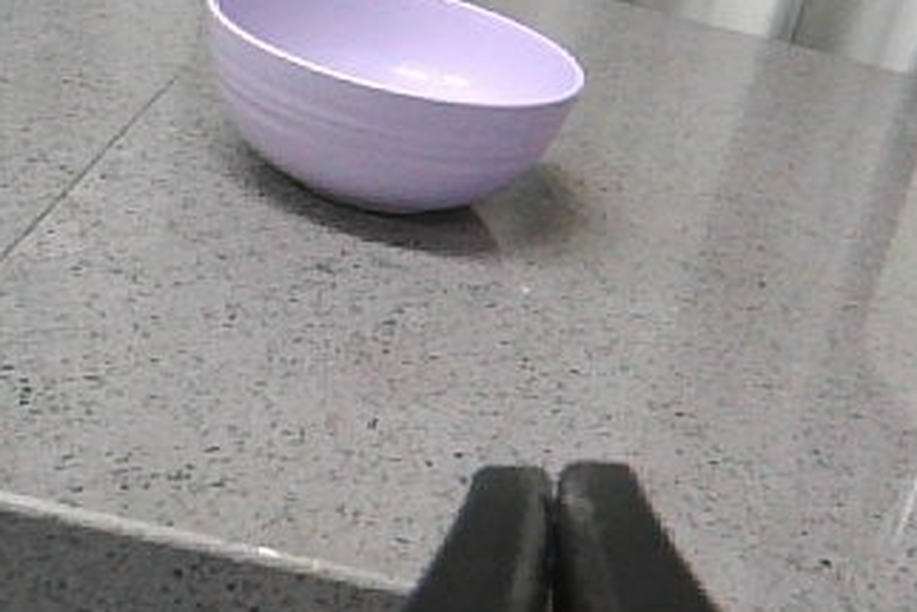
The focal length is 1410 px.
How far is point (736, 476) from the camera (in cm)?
40.1
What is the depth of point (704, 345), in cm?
47.7
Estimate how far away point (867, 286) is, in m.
0.566
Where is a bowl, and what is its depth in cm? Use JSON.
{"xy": [400, 98], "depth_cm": 44.7}
